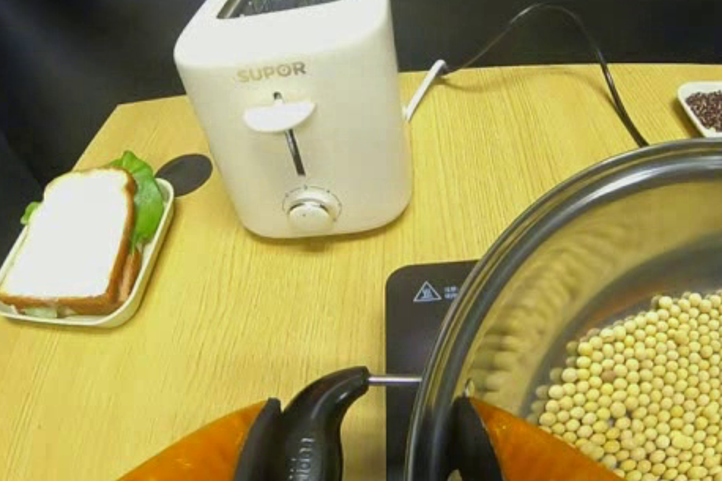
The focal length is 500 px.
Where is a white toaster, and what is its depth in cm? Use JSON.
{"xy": [300, 89], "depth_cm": 24.2}
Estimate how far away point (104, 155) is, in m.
0.43
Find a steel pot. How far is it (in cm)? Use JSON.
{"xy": [718, 254], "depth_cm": 19.6}
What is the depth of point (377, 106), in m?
0.27
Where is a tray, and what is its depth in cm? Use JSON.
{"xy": [119, 316], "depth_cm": 27.2}
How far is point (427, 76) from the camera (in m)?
0.45
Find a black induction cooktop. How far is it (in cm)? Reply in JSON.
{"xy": [426, 302], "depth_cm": 23.5}
